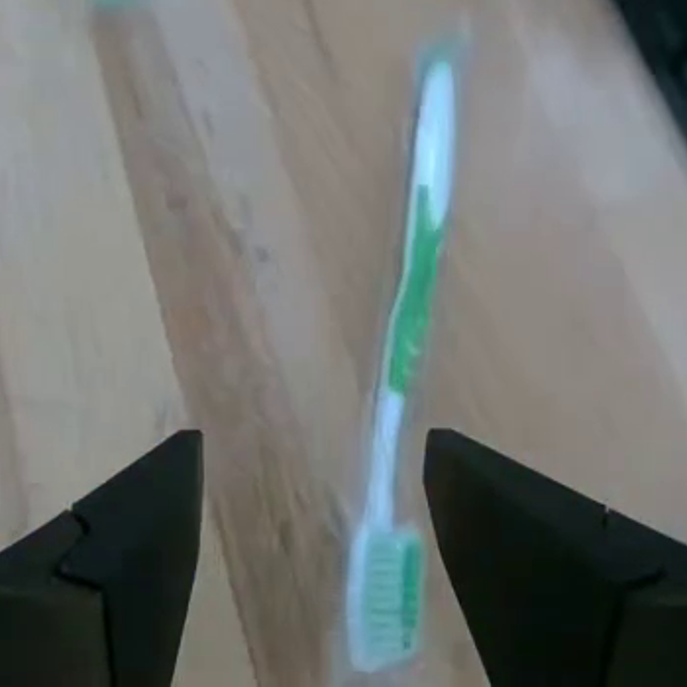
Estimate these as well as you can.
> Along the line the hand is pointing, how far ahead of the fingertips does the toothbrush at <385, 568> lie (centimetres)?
Approx. 2.9 cm.
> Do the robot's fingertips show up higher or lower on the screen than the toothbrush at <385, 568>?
Higher.
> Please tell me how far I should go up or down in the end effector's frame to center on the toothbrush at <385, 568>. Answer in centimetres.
4.9 cm down.
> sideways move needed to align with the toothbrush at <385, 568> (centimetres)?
2.2 cm right.
